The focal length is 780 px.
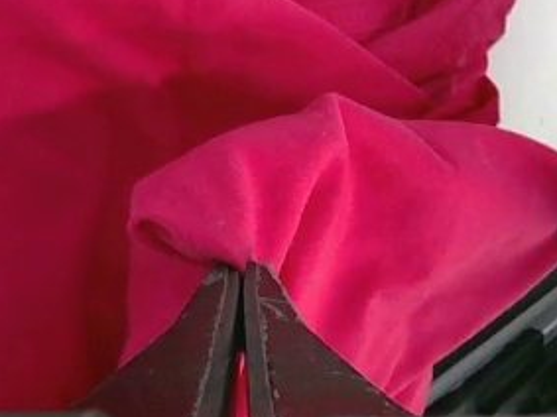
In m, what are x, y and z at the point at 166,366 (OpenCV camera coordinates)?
(-0.013, 0.019, 0.092)

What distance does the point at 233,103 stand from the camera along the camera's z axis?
220 millimetres

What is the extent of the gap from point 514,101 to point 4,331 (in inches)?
9.58

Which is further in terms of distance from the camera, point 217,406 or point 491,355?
point 491,355

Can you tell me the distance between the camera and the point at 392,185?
198 mm

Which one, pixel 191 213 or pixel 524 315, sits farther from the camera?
pixel 524 315

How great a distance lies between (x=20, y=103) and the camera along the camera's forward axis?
0.18 metres

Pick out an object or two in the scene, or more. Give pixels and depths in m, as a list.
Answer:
- cloth (107,79): 0.194 m

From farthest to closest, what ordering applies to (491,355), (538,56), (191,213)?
(491,355) > (538,56) > (191,213)

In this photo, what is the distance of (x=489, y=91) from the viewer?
0.949 feet

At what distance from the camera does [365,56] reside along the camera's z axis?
0.797ft

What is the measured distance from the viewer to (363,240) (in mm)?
202

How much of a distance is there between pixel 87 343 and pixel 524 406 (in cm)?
29.3

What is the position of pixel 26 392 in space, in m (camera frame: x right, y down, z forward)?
(-0.067, 0.049, 0.204)

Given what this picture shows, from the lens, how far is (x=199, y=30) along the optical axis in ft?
0.66

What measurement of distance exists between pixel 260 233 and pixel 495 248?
0.311ft

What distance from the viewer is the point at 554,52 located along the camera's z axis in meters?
0.36

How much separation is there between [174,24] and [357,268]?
0.260ft
